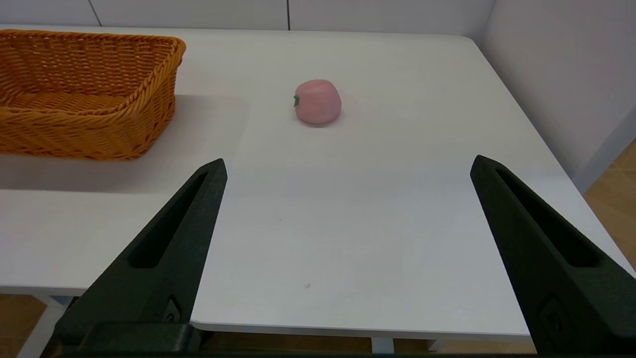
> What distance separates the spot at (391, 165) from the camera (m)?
0.366
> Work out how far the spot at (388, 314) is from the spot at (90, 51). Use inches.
19.1
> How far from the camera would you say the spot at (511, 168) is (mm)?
366
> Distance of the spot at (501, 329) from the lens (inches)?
9.4
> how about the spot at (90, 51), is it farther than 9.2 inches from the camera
Yes
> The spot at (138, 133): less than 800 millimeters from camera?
Yes
